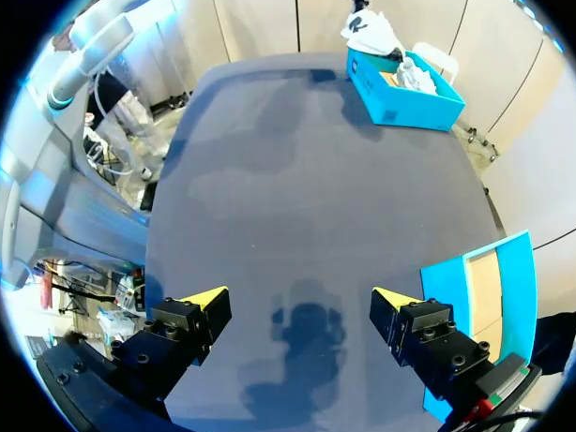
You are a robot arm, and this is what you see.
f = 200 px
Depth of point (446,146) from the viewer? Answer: 445 millimeters
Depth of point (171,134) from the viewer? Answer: 1706 millimeters
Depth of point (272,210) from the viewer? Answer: 418 millimeters
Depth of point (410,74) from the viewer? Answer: 456 millimeters
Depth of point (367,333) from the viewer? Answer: 307 millimeters
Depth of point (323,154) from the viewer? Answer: 460 millimeters
